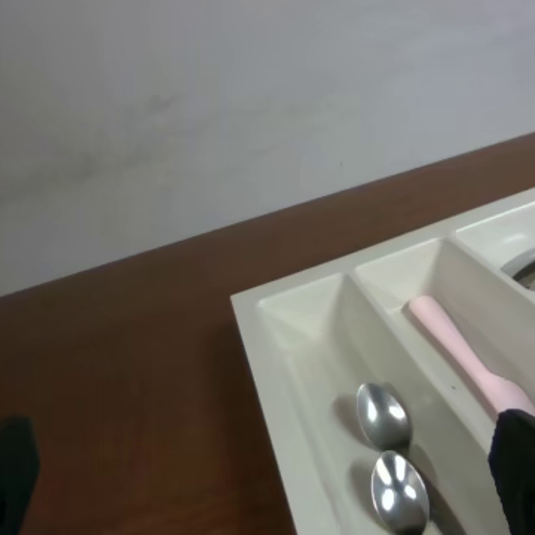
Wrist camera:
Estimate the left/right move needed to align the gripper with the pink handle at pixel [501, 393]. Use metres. right: 0.141 metres
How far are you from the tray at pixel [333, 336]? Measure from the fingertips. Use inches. approximately 11.1 inches
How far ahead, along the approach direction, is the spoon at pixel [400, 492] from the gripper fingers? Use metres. approximately 0.089 metres
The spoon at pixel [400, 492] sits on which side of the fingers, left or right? right
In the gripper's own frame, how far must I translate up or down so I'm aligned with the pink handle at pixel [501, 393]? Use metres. down: 0.122 metres
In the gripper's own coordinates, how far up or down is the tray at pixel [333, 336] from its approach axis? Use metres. down: 0.139 metres
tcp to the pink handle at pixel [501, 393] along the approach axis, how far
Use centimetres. approximately 15.6 centimetres
